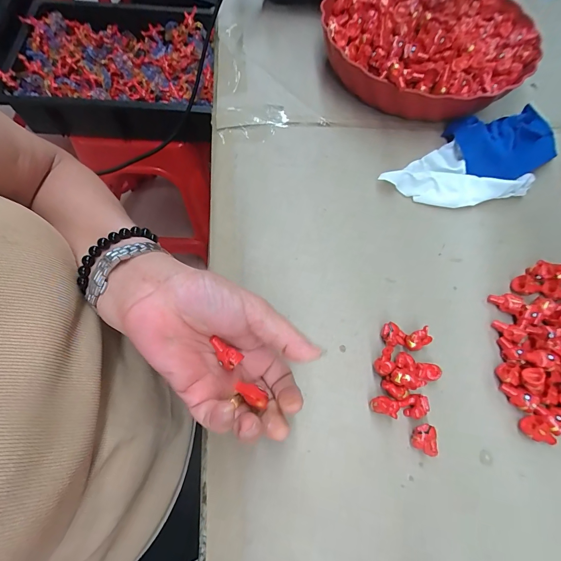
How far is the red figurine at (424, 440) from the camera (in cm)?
24.0
